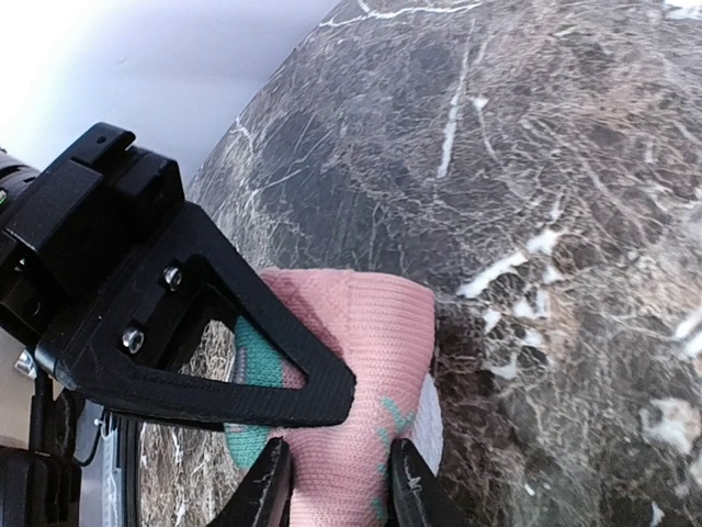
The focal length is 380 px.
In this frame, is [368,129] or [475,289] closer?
[475,289]

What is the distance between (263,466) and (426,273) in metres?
0.088

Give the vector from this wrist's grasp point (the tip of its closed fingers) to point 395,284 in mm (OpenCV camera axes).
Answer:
(15, -46, 10)

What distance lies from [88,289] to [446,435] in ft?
0.353

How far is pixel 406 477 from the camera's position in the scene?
0.074 meters

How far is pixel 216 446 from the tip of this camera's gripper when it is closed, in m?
0.129

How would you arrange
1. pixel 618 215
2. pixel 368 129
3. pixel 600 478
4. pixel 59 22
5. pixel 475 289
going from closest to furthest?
pixel 600 478 < pixel 618 215 < pixel 475 289 < pixel 368 129 < pixel 59 22

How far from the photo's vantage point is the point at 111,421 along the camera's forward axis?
0.359m

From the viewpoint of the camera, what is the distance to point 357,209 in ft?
0.602

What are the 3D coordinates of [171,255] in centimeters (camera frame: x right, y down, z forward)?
(-4.5, -0.2, 9.4)

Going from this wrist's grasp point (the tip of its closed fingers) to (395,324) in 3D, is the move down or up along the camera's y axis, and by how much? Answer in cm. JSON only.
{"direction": "up", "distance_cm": 3.6}

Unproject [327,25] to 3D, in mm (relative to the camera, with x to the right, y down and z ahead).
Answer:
(-15, -271, 370)

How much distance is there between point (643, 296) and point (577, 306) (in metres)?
0.020

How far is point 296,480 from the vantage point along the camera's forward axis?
0.080 meters

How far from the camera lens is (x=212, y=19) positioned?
0.396m

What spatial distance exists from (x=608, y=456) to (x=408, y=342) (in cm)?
6.2

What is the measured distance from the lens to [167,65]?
421mm

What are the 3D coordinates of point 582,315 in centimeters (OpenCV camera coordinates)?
(6.7, 1.4, 8.8)

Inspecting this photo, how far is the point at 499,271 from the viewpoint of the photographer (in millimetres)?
114

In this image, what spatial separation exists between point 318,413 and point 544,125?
4.92 inches

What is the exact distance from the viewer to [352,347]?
0.308 feet

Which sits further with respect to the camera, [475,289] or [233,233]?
[233,233]

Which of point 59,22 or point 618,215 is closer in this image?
point 618,215

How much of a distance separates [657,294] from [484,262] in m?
0.058

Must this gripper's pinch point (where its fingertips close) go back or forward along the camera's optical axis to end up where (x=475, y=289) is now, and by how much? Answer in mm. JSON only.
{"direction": "forward", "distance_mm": 25}

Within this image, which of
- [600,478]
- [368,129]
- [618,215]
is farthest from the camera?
[368,129]

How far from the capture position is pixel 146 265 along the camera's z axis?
8.8 centimetres
